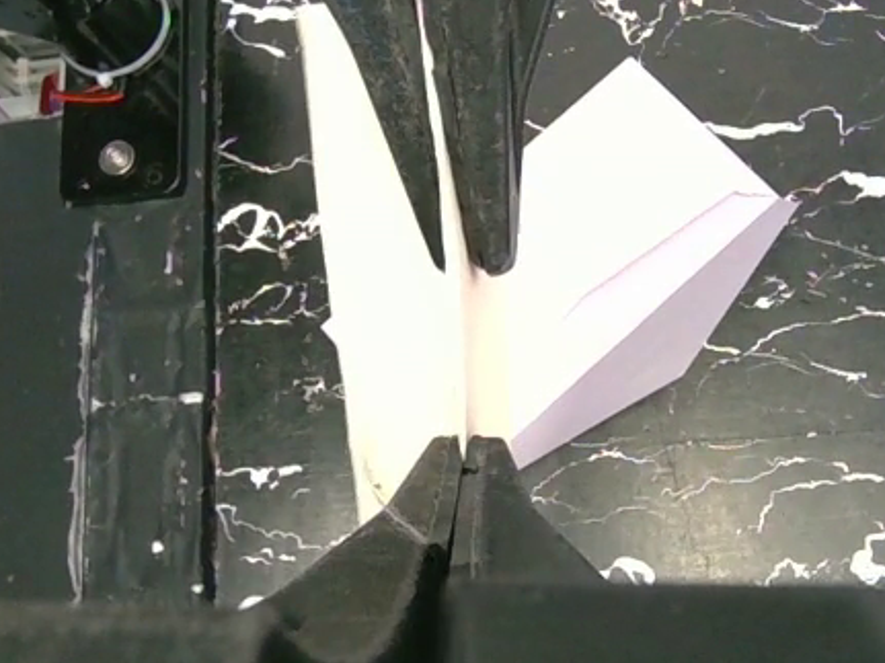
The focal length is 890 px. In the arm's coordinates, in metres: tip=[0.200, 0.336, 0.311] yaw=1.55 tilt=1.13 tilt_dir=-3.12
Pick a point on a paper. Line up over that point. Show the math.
Paper: at (555, 341)
Where the gripper would land: (544, 539)
Gap right in the picture: about 0.007 m
Gap up in the picture: about 0.098 m
Picture right, in the arm's axes = (cos(yaw), sin(yaw)) = (cos(1.55), sin(1.55)) = (0.021, 1.000)
Picture up, in the arm's axes = (-sin(yaw), cos(yaw)) = (-1.000, 0.021)
Move = gap right * picture right + gap up * picture up = 0.007 * (0.021, 1.000) + 0.098 * (-1.000, 0.021) = (-0.098, 0.009) m
Goal = tip + move = (0.200, 0.336) + (-0.098, 0.009) = (0.102, 0.345) m
Length of the move = sqrt((-0.098)^2 + 0.009^2) = 0.098 m
Lined up to begin with (within 0.02 m)? 0.098 >= 0.02, so no
